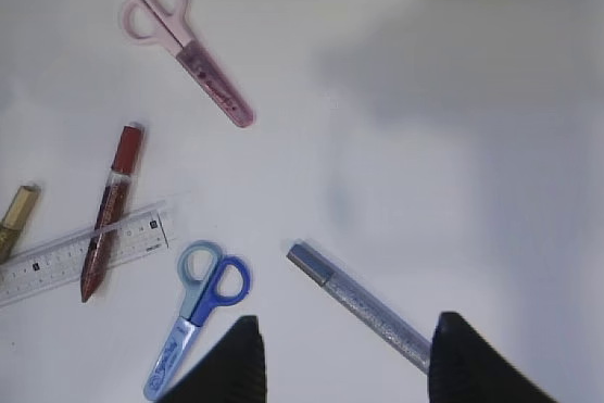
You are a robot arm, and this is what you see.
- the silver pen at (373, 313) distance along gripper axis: 19 centimetres
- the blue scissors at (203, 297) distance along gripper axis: 22 centimetres
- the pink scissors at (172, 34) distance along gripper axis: 30 centimetres
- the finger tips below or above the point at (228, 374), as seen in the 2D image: Above
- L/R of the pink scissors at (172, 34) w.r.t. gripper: Left
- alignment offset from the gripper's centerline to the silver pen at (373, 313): 2 centimetres to the right / 13 centimetres down
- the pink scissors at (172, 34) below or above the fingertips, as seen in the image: Above
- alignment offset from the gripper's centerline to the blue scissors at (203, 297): 10 centimetres to the left / 13 centimetres down
